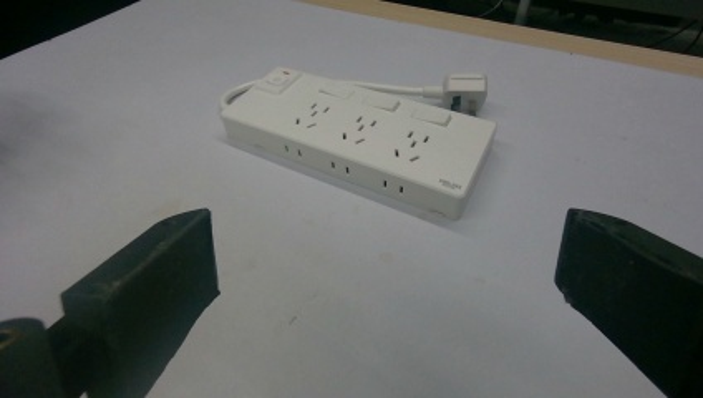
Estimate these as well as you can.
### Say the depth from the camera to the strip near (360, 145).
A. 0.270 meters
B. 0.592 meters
A

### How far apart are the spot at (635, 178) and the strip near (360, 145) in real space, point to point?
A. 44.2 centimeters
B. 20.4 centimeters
B

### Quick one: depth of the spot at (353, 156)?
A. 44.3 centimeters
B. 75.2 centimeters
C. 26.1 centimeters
C

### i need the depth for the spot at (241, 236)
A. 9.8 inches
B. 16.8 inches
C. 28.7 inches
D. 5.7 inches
A

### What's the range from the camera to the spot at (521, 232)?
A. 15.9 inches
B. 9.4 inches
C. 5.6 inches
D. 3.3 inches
B

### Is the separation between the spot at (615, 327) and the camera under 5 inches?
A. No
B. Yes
B

